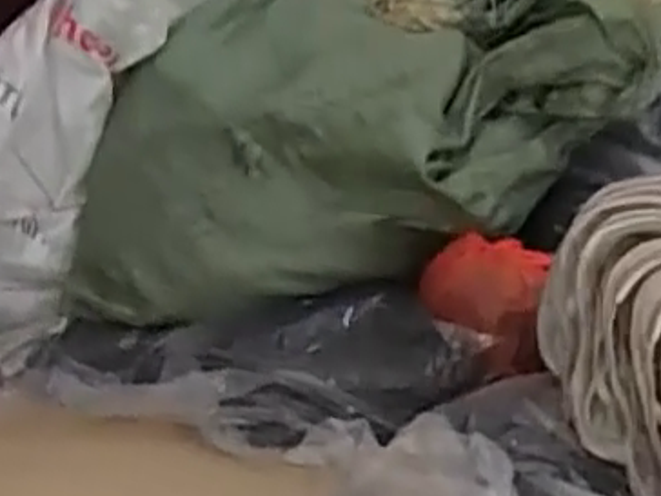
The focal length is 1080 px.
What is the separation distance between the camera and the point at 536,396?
39.81 inches

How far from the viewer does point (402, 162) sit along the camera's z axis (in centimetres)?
121.1

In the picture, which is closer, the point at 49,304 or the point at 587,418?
the point at 587,418

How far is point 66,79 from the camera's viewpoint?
50.81 inches

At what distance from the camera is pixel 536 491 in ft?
3.018

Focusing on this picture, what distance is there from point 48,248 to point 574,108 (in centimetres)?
65.7

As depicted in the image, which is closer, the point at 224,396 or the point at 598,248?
the point at 598,248

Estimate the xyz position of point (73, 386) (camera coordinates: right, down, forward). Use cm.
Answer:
(-31.1, 16.7, 130.4)

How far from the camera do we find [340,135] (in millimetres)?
1327

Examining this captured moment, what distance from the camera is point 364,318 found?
1238mm

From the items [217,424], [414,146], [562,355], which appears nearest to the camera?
[562,355]

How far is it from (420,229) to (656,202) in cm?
25.1

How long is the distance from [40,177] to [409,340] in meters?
0.497

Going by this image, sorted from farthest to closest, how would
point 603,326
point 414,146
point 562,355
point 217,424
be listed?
point 414,146
point 217,424
point 562,355
point 603,326

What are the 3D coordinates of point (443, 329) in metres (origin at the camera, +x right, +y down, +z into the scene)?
(0.124, 0.090, 1.191)

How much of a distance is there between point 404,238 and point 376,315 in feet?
0.334

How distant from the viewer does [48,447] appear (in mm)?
1312

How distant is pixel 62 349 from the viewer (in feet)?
4.317

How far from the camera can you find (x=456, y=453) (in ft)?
2.851

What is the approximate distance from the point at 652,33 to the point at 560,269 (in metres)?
0.368

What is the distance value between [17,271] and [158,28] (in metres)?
0.353

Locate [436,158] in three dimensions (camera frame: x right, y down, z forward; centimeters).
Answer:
(13.6, -11.4, 138.8)
